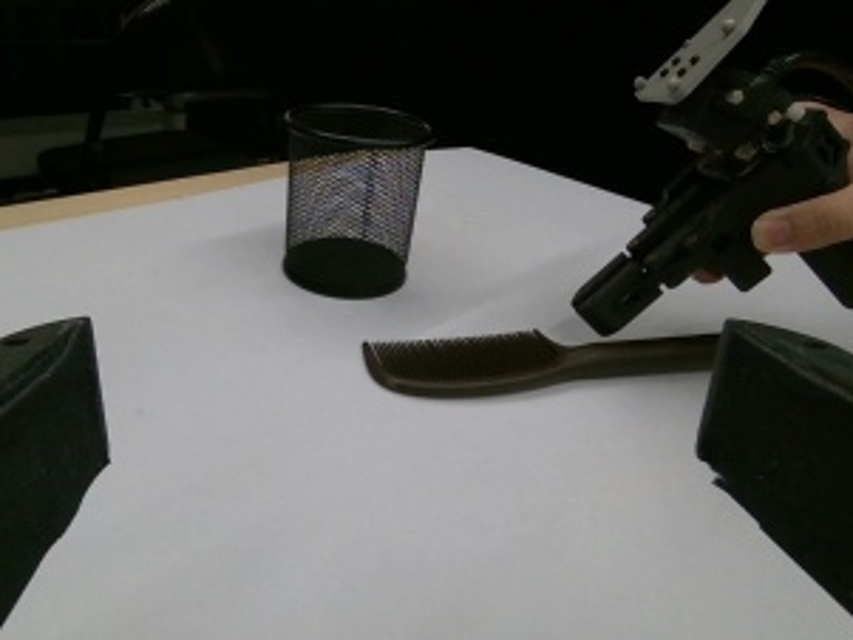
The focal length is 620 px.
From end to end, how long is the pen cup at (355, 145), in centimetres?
12.6 centimetres.
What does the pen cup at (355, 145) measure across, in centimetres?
7.4 centimetres.
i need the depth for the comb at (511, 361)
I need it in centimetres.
33.0 centimetres.
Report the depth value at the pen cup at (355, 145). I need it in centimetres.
33.0 centimetres.
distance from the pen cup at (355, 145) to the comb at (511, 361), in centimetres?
14.3 centimetres.
